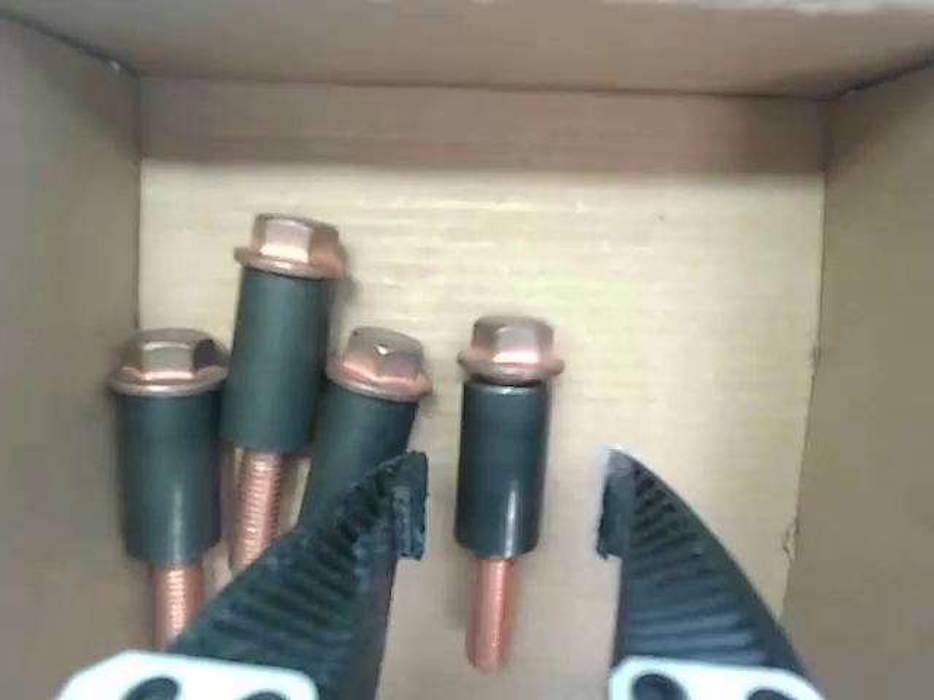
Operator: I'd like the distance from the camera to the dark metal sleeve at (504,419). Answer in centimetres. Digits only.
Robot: 12.4
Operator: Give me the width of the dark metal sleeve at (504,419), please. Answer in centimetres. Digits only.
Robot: 1.7
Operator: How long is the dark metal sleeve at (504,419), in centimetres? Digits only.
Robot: 3.4
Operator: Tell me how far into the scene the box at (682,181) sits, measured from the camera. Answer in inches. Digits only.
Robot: 5.3
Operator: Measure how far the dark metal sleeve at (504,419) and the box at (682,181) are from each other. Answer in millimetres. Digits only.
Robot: 62
